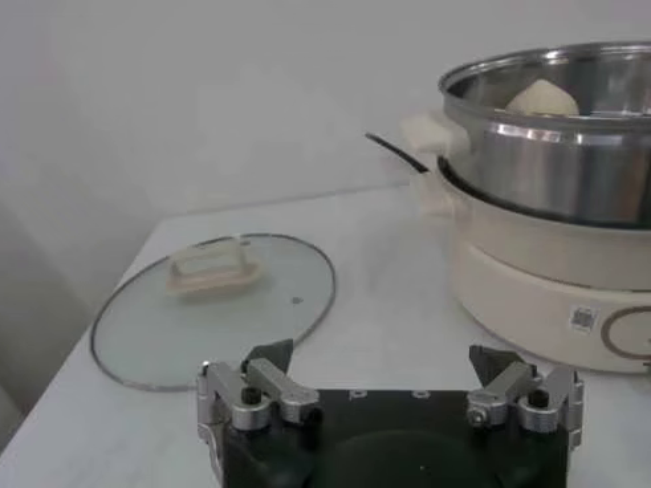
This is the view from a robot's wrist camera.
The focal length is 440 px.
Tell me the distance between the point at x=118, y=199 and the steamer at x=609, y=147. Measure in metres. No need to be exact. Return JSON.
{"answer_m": 0.69}

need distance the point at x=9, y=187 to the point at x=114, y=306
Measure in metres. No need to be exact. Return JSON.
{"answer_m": 0.34}

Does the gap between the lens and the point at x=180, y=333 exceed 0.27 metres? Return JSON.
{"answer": true}

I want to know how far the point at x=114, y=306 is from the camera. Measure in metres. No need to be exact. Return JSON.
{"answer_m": 0.54}

